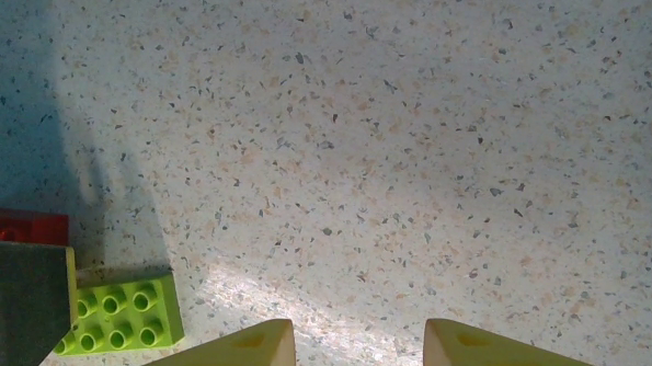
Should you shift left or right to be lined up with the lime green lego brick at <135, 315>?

The lime green lego brick at <135, 315>? left.

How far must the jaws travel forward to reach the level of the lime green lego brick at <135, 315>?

It's 79 mm.

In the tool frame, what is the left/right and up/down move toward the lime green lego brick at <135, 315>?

Go 101 mm left and 68 mm down.

